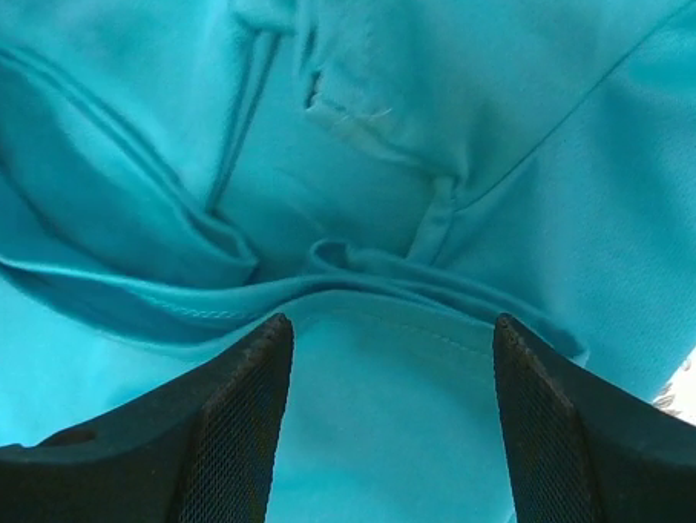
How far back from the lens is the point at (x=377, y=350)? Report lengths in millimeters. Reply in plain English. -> The camera is separated from the point at (x=377, y=350) by 174 mm.
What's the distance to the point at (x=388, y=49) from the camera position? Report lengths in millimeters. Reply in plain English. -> The distance from the camera to the point at (x=388, y=49) is 145 mm.
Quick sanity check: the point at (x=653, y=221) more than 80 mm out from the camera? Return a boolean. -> true
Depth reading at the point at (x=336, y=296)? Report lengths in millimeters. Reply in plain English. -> From where the picture was taken, the point at (x=336, y=296) is about 165 mm away.
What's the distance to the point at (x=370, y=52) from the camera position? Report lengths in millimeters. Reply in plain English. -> The camera is separated from the point at (x=370, y=52) by 145 mm.
